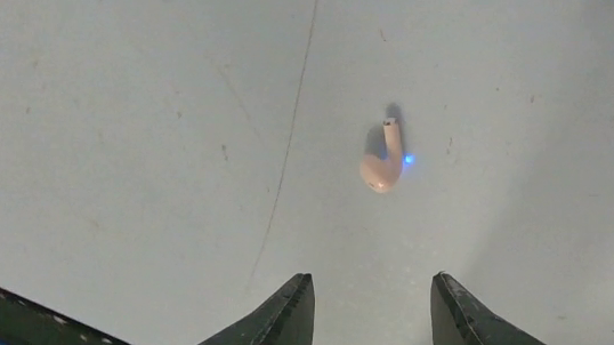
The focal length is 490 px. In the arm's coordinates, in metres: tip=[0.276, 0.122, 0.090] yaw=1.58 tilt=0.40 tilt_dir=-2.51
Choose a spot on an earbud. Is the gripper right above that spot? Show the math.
Earbud: pixel (381, 171)
Spot straight below the gripper: (416, 171)
Offset right in the image ≈ -0.014 m
Offset up in the image ≈ 0.000 m
Image right, in the arm's axes = (cos(yaw), sin(yaw)) = (cos(1.58), sin(1.58)) = (-0.009, 1.000)
Image up, in the arm's axes = (-sin(yaw), cos(yaw)) = (-1.000, -0.009)
Move = offset right · image right + offset up · image up = -0.014 · (-0.009, 1.000) + 0.000 · (-1.000, -0.009) = (0.000, -0.014) m
New position = tip + move = (0.276, 0.122) + (0.000, -0.014) = (0.276, 0.108) m
Distance to move = √(0.000² + (-0.014)²) = 0.014 m
Lined up (within 0.02 m)? 0.014 < 0.02, so yes
